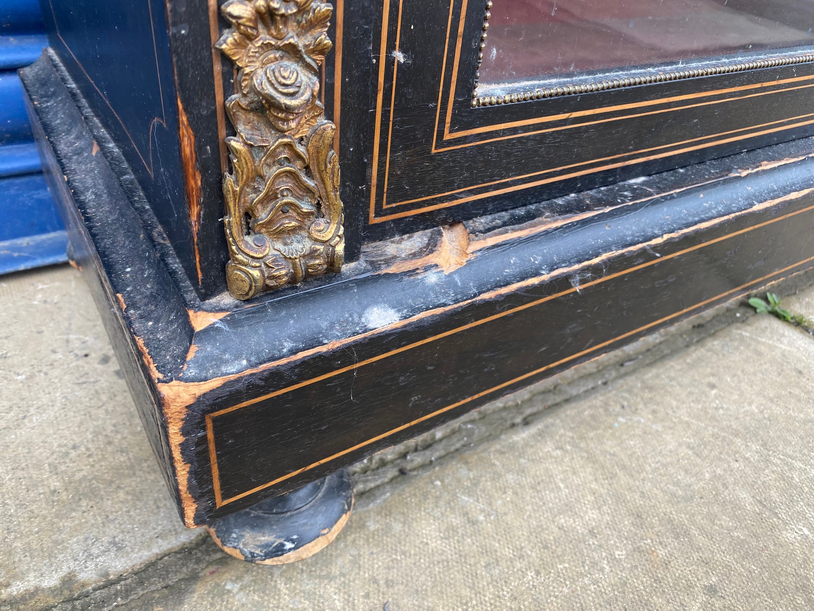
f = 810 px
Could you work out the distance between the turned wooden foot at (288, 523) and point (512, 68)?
11.1 inches

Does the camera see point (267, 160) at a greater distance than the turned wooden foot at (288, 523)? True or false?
false

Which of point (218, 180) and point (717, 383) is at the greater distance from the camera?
point (717, 383)

